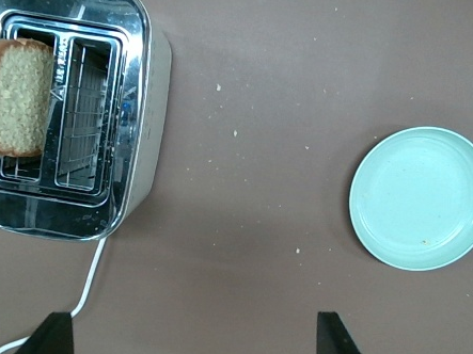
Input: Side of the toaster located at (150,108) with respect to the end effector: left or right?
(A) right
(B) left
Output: B
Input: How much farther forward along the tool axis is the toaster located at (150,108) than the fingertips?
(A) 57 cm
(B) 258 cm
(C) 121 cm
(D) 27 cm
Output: D
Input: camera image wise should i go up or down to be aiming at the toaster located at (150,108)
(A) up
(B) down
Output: A
